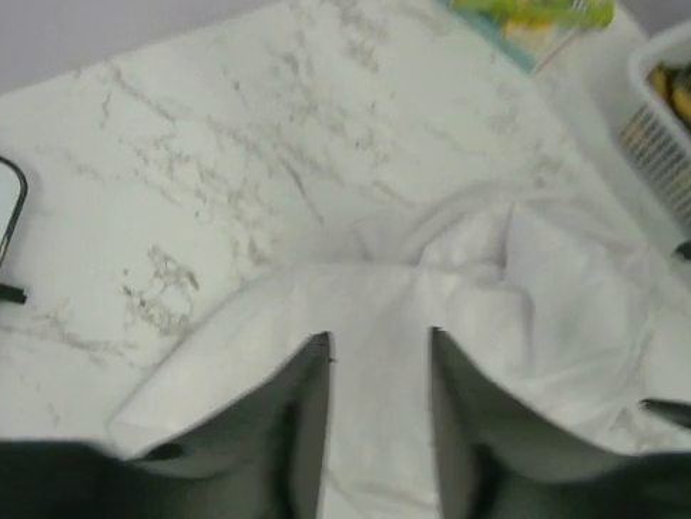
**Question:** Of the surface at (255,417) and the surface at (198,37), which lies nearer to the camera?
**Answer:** The surface at (255,417).

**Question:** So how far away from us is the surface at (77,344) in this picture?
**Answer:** 495 mm.

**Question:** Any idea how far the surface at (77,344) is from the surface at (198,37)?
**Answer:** 352 mm.

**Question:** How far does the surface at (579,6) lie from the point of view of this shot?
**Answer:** 650 mm.

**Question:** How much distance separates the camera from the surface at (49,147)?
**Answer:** 562 mm.

